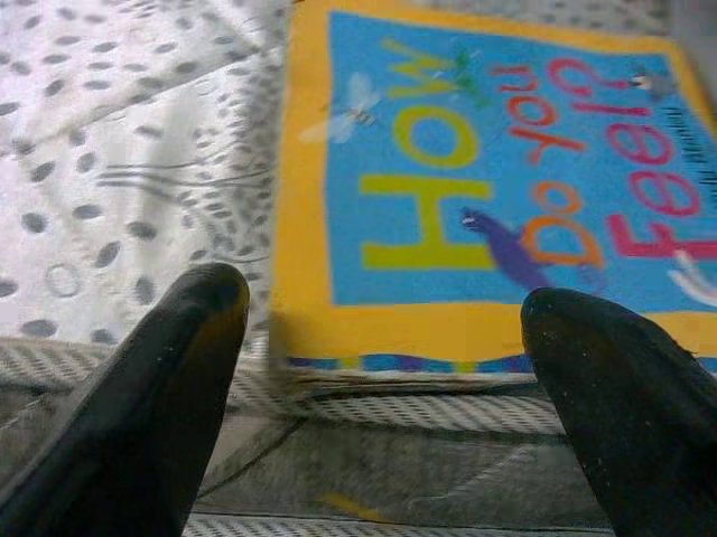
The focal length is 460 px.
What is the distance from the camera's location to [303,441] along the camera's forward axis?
11.8cm

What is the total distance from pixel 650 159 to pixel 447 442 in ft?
0.41

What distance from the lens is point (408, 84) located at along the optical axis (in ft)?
0.56

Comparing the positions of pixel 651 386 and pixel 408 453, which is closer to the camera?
pixel 651 386

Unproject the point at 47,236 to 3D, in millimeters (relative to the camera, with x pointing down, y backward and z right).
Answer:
(-9, -131, -90)

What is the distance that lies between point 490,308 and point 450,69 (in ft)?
0.34

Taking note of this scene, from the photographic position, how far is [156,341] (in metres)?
0.07

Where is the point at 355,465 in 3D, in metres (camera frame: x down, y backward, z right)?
(0.052, -0.121, -0.002)

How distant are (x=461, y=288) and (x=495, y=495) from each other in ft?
0.19

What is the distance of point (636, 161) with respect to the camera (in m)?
0.16

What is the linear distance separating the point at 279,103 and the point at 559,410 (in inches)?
5.36

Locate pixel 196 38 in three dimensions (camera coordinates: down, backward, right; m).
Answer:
(-0.092, -0.183, -0.066)

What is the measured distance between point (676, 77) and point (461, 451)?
0.18m

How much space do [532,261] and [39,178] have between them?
0.497ft

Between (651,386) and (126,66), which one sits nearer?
(651,386)

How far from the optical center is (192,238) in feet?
0.44

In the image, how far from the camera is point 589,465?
7.7cm

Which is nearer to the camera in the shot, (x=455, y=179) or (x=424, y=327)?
(x=424, y=327)

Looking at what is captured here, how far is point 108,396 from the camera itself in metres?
0.06

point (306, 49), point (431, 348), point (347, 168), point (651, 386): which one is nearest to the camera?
point (651, 386)

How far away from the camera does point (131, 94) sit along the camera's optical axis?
0.16 m

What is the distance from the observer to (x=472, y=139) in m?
0.16

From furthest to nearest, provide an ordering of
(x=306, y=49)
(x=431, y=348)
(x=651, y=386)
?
1. (x=306, y=49)
2. (x=431, y=348)
3. (x=651, y=386)
